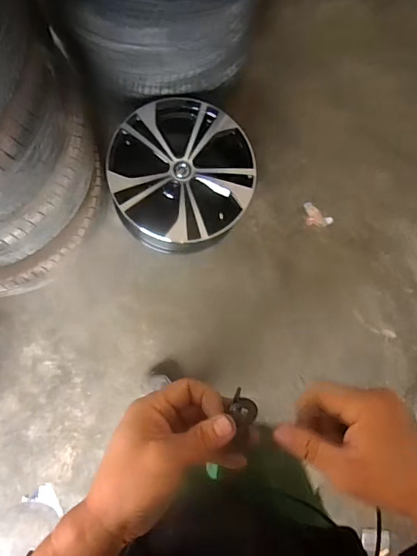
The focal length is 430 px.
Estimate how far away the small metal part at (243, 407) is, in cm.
34.1
